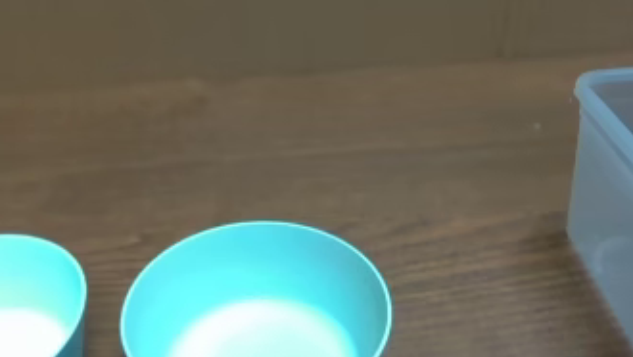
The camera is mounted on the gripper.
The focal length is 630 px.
> Camera-to-point x=100, y=139 range?
Looks like 508 mm.
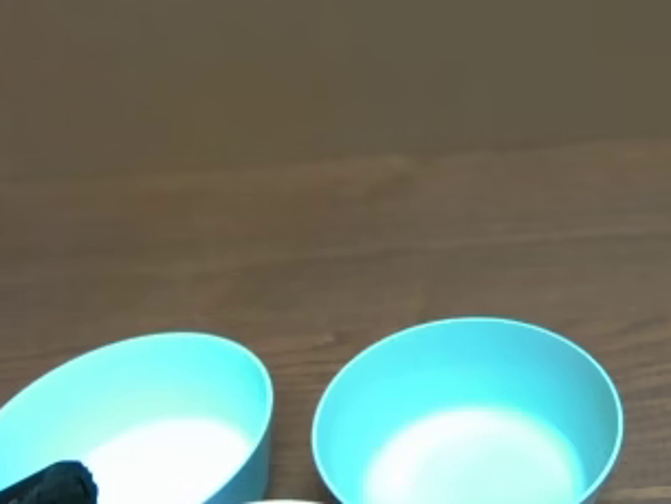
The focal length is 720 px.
> Camera-to-point x=581, y=78 range?
Looks like 554 mm.
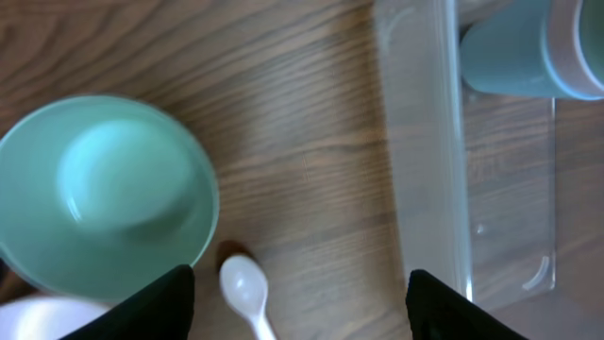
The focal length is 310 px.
> Camera-to-point x=257, y=309 range?
Looks like 241 mm.
